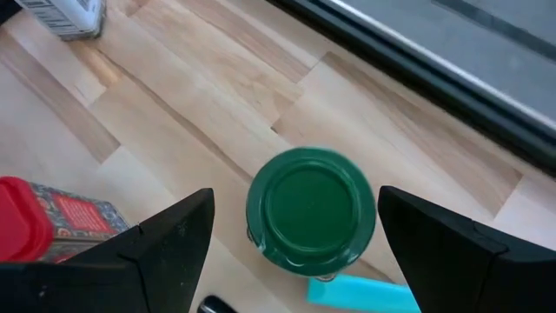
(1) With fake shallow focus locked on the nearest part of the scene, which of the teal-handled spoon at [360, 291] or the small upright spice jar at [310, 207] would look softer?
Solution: the teal-handled spoon
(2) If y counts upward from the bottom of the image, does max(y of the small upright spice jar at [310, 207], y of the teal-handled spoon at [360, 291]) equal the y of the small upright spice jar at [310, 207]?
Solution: yes
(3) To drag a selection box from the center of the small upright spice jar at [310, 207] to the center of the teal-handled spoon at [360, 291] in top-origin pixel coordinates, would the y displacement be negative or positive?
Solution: positive
